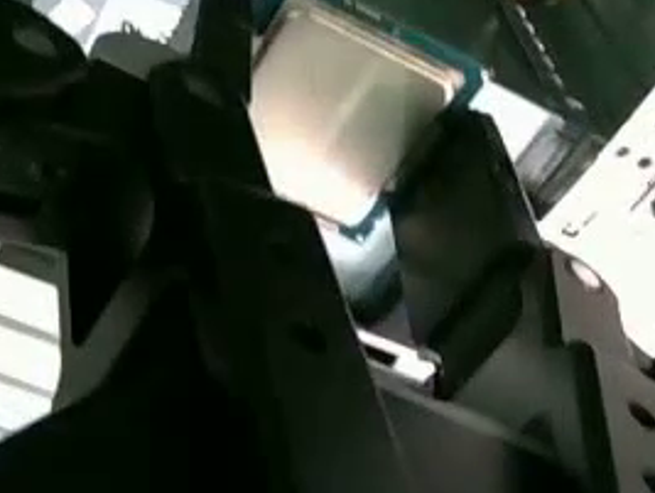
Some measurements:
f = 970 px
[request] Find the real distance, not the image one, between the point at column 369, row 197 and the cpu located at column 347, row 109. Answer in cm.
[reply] 1.7 centimeters
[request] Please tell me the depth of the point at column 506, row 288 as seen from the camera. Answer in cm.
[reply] 12.8 centimeters
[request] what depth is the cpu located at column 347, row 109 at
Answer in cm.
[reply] 14.6 centimeters
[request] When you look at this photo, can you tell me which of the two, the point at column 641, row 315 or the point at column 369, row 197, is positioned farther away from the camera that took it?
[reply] The point at column 641, row 315
